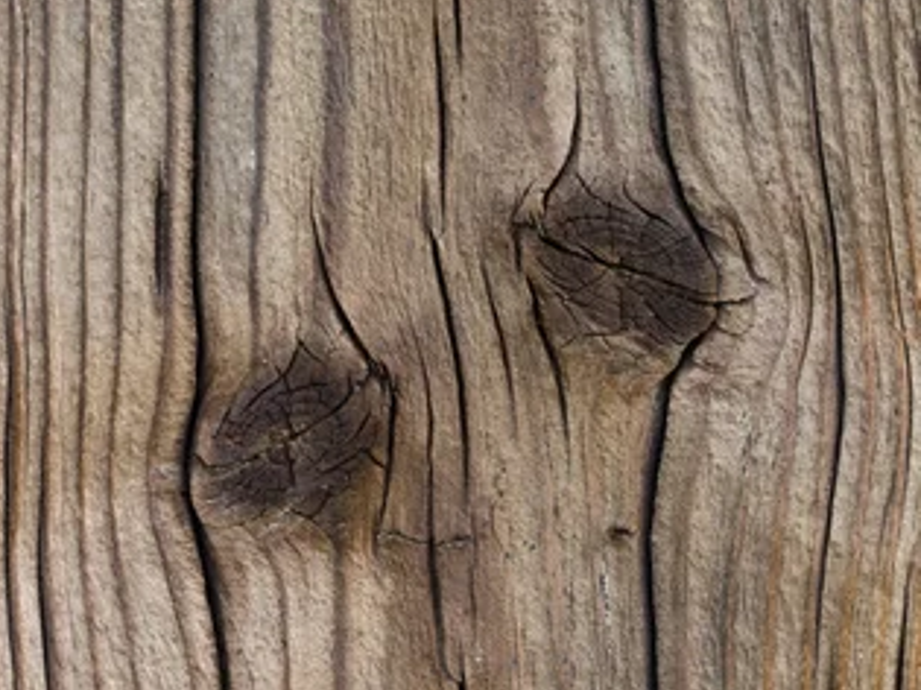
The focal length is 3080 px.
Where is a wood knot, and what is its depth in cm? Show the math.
Position in the image: (618, 270)
Edge pixels: (521, 214), (709, 325)
Size in the image = sqrt((709 - 521)^2 + (325 - 214)^2) = 218 px
Real size: about 2.6 cm
Distance from the camera = focal length * real size / size in the image = 3080 * 2.6 / 218 = 36.7 cm
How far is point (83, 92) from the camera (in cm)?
36.7
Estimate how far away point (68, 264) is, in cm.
36.7
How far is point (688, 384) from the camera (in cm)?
36.9
